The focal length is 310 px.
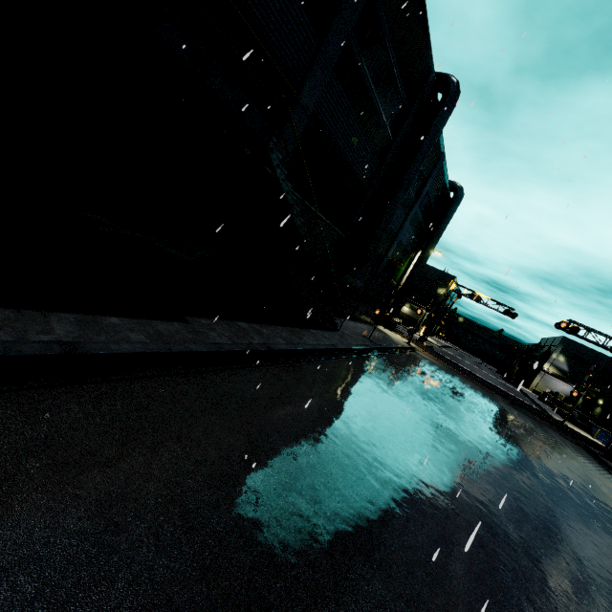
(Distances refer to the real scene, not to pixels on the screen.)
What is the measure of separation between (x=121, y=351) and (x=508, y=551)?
7841 millimetres

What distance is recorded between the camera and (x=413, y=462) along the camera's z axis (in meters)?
7.23

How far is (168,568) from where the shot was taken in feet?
9.08

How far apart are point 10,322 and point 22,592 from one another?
11.8 feet

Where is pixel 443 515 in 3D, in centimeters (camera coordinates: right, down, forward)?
(258, 394, 574)

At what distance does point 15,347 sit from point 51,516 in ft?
7.74

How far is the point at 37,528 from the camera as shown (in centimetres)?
257

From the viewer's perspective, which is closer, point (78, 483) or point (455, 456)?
point (78, 483)

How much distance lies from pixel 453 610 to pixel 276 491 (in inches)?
104

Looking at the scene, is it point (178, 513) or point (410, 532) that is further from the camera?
point (410, 532)

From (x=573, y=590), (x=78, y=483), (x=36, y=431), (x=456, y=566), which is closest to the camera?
(x=78, y=483)

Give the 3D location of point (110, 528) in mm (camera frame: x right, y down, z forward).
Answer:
(-1812, 2060, 2836)

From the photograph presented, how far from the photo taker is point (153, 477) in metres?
3.53

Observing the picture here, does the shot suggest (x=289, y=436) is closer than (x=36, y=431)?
No

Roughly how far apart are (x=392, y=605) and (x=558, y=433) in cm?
3125

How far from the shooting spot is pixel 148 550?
282cm

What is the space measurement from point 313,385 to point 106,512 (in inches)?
238

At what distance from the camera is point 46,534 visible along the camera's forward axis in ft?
8.41

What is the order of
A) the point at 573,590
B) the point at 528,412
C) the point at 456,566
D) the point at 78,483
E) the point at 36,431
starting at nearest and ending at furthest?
the point at 78,483
the point at 36,431
the point at 456,566
the point at 573,590
the point at 528,412

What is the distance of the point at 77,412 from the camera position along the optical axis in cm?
386

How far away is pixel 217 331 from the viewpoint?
319 inches

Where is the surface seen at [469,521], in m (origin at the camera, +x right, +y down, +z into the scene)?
(3.22, 4.24, 6.02)

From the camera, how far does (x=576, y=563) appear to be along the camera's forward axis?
654 centimetres
